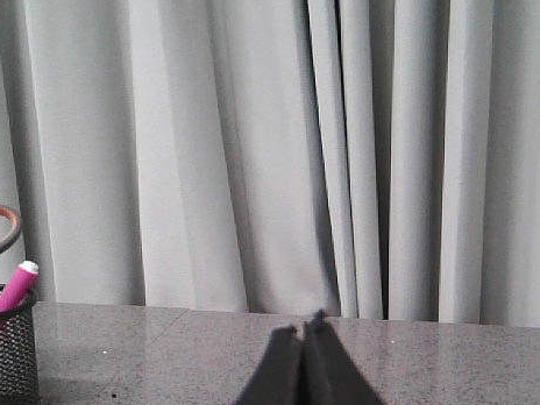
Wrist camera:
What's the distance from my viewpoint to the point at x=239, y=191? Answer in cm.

Looks like 71.3 cm.

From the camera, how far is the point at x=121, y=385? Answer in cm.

Depth: 50.2 cm.

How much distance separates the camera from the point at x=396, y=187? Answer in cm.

About 65.6 cm from the camera.

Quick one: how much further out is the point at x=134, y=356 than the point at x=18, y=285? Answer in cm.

I'd say 12.1 cm.

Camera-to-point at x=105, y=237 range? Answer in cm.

It's about 73.4 cm away.

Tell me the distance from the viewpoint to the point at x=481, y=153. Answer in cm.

The camera is 61.8 cm from the point at x=481, y=153.

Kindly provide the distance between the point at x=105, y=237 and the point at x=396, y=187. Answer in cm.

Straight line: 36.7 cm.

